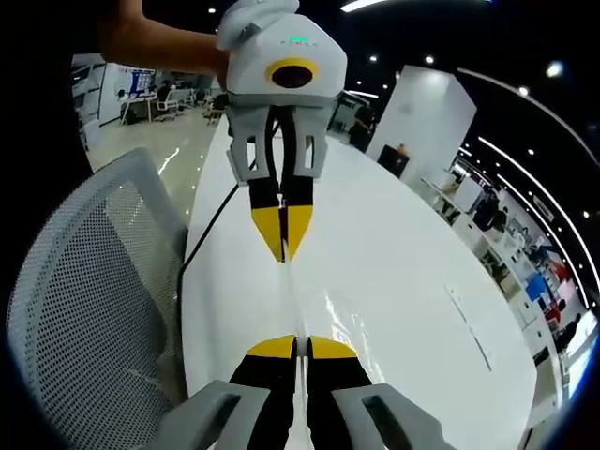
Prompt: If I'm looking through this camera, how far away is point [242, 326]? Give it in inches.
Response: 8.5 in.

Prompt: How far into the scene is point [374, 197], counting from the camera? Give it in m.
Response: 0.722 m.

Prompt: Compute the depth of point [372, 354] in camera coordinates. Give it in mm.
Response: 235 mm.

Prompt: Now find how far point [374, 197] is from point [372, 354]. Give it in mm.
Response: 617 mm.

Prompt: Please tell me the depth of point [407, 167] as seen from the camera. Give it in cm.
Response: 227.8 cm.

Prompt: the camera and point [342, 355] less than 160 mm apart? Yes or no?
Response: Yes.

